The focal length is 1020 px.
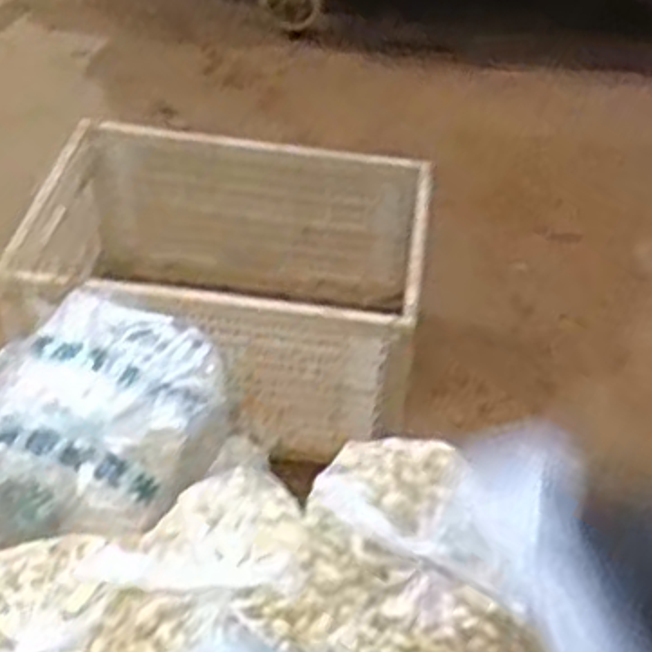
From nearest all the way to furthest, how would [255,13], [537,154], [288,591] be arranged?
[288,591] → [537,154] → [255,13]

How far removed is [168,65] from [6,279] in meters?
1.209

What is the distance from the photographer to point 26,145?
2014mm

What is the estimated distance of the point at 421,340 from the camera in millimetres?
1659

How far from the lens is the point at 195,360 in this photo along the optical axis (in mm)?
1174

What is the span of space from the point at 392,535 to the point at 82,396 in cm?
43.3

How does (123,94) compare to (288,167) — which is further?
(123,94)

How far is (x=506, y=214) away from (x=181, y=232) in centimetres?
63.4

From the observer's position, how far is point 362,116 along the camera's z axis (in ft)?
7.008

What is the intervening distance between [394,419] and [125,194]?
58.9 cm

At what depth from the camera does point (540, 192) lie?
195.4cm

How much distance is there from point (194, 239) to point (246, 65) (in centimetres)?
66.0

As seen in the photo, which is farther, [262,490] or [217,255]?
[217,255]

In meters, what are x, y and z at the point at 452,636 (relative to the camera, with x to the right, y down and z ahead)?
(0.096, 0.234, 0.783)

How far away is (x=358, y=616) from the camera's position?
79.6cm

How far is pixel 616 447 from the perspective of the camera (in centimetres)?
164.2

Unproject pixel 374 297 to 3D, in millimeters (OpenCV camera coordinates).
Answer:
(85, -51, 1778)

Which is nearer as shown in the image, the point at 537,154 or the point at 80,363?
the point at 80,363

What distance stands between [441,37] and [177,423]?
2015 millimetres

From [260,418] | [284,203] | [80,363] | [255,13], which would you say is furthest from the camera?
[255,13]

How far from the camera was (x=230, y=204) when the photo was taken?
5.505ft

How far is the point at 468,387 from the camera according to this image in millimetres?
1675

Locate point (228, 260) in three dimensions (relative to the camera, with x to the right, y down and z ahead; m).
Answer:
(-0.167, -0.113, 1.772)
